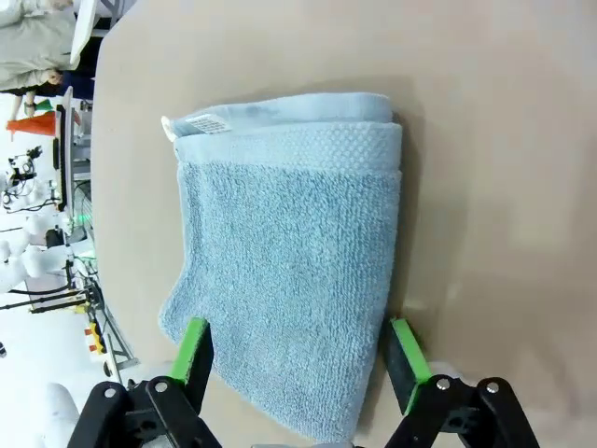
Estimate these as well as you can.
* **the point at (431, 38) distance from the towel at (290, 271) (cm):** 11.8
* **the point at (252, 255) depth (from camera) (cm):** 17.5
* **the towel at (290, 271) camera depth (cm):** 15.3
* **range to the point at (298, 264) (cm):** 14.8
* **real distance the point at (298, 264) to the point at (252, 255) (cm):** 3.6
